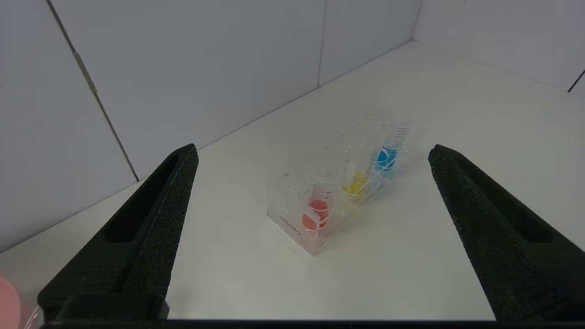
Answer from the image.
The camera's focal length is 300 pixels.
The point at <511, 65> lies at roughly 70.7 cm from the camera.
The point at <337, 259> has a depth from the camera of 36.3 cm.
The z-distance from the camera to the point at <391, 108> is 59.7 cm.
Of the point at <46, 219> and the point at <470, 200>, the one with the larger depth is the point at <46, 219>.
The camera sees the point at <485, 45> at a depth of 72.8 cm.
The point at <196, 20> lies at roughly 37.7 cm from the camera.
